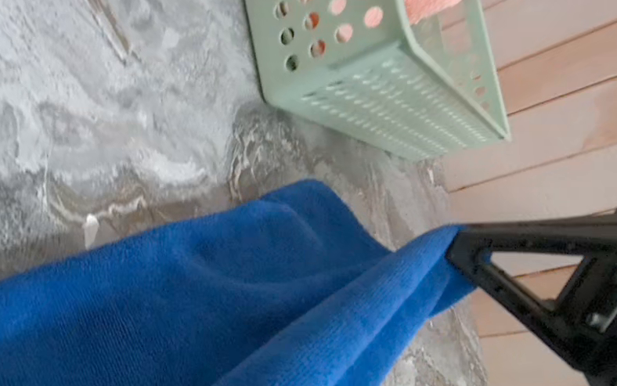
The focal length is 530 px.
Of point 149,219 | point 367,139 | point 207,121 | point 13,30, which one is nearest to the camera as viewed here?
point 13,30

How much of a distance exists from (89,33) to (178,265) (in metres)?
0.094

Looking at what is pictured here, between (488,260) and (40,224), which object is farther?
(488,260)

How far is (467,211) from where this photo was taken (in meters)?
0.811

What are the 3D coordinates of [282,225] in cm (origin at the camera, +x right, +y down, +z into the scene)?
(-1.5, 1.6, 28.6)

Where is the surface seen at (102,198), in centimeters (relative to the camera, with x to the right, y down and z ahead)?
(-7.6, 0.0, 18.9)

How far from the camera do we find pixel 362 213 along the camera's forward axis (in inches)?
17.75

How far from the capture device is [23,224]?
15.2 cm

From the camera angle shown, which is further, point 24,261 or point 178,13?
point 178,13

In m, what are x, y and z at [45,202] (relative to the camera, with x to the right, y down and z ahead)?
(-0.087, 0.001, 0.164)

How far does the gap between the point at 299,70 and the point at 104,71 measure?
0.444 ft

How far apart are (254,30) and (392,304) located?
0.589 ft

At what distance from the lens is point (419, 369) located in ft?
1.586

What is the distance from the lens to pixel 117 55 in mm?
222

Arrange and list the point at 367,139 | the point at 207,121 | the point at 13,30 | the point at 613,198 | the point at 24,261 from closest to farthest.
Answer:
the point at 24,261 < the point at 13,30 < the point at 207,121 < the point at 367,139 < the point at 613,198

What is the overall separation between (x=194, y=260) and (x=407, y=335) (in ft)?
0.342

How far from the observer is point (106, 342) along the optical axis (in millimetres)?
159

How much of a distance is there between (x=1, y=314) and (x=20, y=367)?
0.015 meters

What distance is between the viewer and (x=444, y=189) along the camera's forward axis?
741mm

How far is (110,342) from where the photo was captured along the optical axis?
16.0 cm

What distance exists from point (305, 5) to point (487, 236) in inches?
5.79

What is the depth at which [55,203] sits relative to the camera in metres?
0.167
